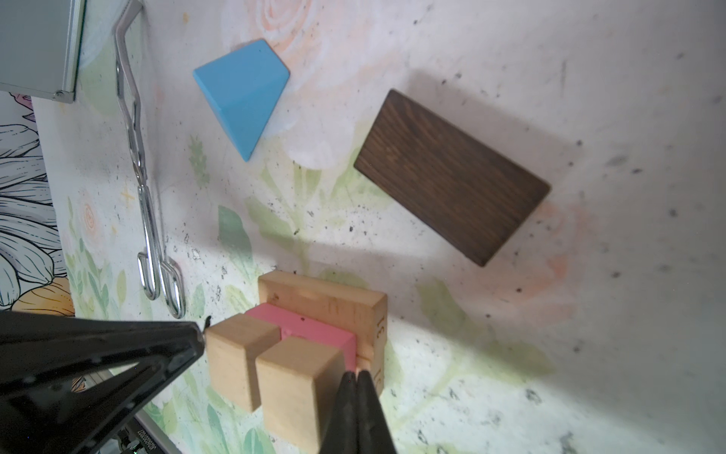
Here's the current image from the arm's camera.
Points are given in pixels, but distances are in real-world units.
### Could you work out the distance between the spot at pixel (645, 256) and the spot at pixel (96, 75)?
16 inches

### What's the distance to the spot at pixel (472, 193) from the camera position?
3 inches

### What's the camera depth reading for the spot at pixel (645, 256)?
3 inches

